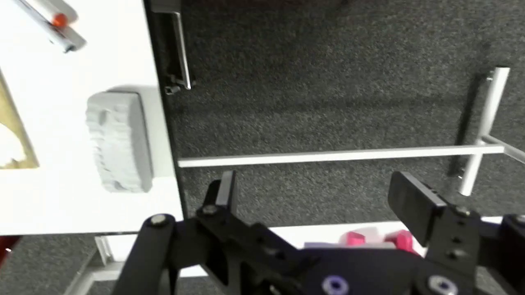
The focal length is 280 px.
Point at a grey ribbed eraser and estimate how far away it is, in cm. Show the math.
Position in the image: (115, 123)
Edge pixels: (110, 92), (127, 191)
Size in the image = √((127 - 110)² + (191 - 92)²) = 100 px
Actual size ≈ 12.8 cm
Depth = focal length × actual size / size in the image = 280 × 12.8 / 100 = 35.8 cm
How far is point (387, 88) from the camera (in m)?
1.142
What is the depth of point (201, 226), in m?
0.110
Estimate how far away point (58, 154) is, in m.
0.402
